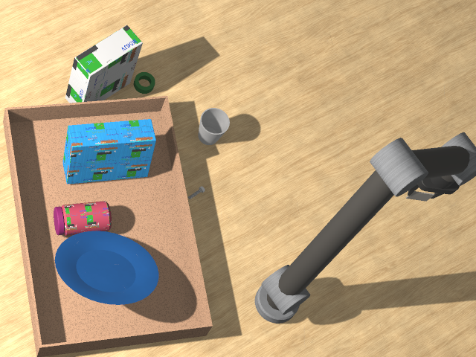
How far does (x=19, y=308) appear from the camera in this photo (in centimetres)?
305.2

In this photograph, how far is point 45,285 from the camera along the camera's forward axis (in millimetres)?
3086

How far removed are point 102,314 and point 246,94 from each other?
2.344ft

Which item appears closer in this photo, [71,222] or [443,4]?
[71,222]

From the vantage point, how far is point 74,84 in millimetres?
3206

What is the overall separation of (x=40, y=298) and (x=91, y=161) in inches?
13.47

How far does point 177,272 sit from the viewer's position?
3173 mm

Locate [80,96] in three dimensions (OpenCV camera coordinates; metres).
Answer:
(-0.382, -0.199, 3.218)

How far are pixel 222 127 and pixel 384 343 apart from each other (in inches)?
26.28

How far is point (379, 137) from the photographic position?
3457 millimetres

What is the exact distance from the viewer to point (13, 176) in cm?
312.5

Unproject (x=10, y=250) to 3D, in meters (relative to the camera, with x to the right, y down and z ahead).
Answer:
(-0.534, 0.168, 3.105)

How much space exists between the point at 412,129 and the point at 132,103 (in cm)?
75.4

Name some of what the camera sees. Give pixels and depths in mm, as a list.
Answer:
- tile (420, 195): 3149 mm

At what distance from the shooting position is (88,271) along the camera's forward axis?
302.9cm

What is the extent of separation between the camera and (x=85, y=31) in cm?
339.1

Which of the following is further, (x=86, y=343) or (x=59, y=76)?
(x=59, y=76)

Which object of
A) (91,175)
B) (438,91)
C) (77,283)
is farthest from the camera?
(438,91)
